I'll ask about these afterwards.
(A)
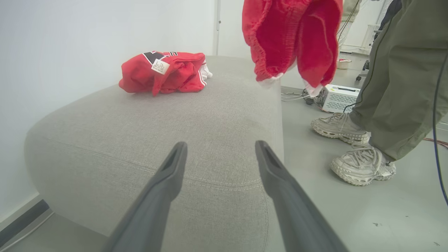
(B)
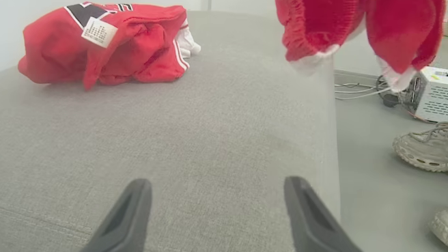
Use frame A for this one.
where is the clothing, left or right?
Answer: Left
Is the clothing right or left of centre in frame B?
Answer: Left
